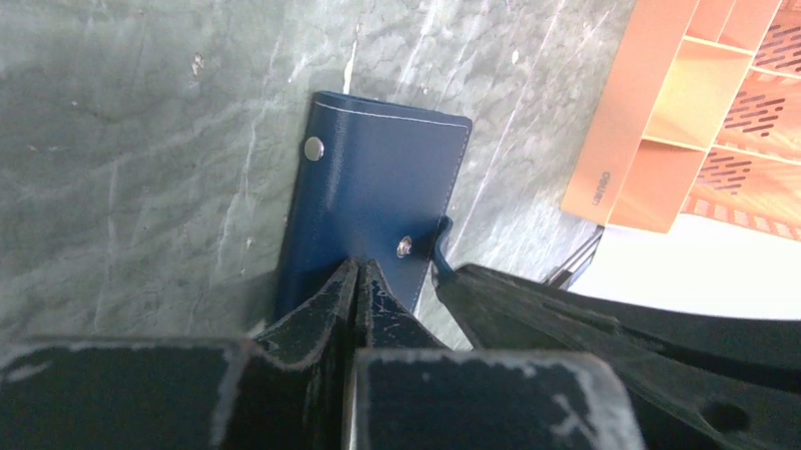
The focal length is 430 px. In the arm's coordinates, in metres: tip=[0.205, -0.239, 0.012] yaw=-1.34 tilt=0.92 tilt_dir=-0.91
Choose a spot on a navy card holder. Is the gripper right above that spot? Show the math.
Navy card holder: pixel (379, 196)
Spot straight below the gripper: (334, 250)
Offset right in the image ≈ 0.014 m
Offset up in the image ≈ 0.019 m
Image right, in the arm's axes = (cos(yaw), sin(yaw)) = (cos(-1.34), sin(-1.34)) = (0.229, -0.973)
Image up, in the arm's axes = (-sin(yaw), cos(yaw)) = (0.973, 0.229)
Move = offset right × image right + offset up × image up = 0.014 × (0.229, -0.973) + 0.019 × (0.973, 0.229) = (0.022, -0.009) m
New position = tip + move = (0.205, -0.239) + (0.022, -0.009) = (0.227, -0.248) m
Length of the move = √(0.022² + (-0.009)²) = 0.024 m
Lined up (within 0.02 m)? 0.024 ≥ 0.02, so no
